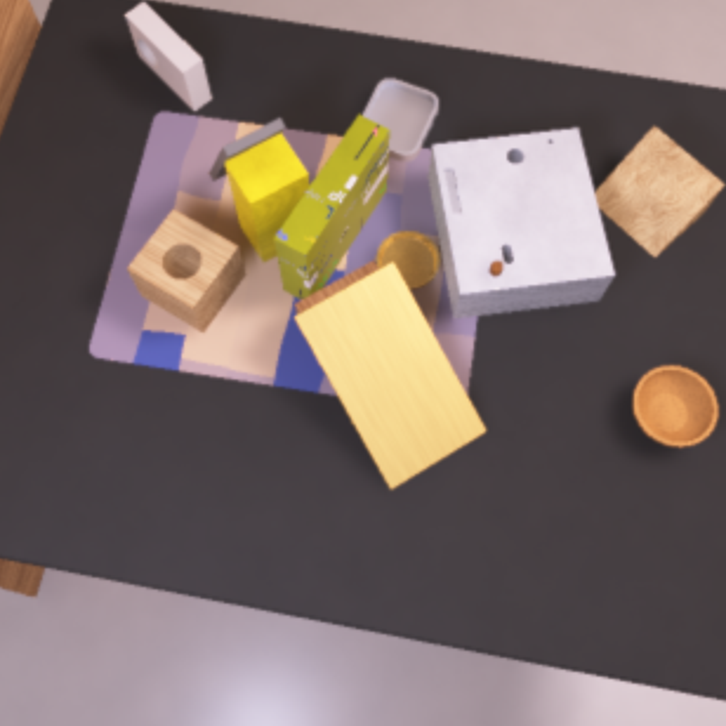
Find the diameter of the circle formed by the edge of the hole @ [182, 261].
44mm
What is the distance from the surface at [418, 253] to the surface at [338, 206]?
163mm
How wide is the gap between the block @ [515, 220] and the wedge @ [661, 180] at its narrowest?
19mm
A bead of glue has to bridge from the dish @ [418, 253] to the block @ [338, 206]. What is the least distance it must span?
33mm
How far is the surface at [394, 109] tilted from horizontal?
0 deg
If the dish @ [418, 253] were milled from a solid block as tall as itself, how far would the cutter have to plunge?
9mm
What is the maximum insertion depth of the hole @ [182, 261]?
36mm
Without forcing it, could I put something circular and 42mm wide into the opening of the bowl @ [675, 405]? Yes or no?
yes
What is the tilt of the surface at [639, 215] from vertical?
53 deg
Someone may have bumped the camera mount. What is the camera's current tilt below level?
71 deg
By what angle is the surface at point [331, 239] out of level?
89 deg
